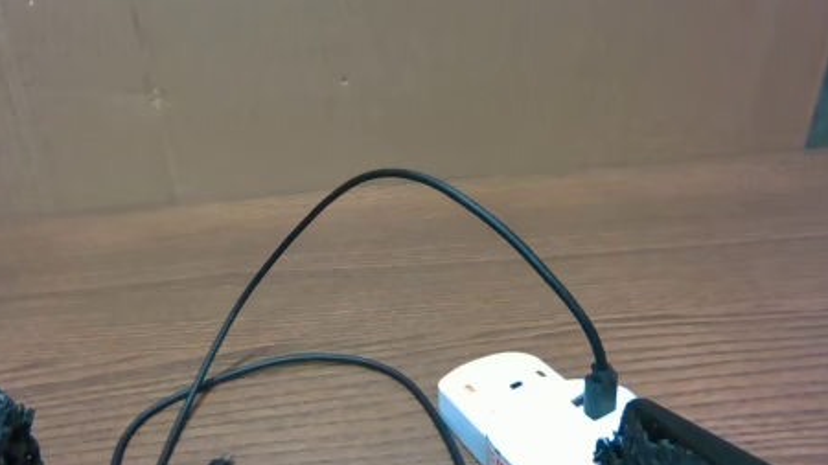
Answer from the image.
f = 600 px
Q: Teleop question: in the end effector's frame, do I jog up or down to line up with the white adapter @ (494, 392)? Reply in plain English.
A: Move down.
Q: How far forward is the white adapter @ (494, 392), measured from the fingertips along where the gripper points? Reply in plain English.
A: Roughly 0.172 m.
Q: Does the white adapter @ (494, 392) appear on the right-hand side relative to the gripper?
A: Yep.
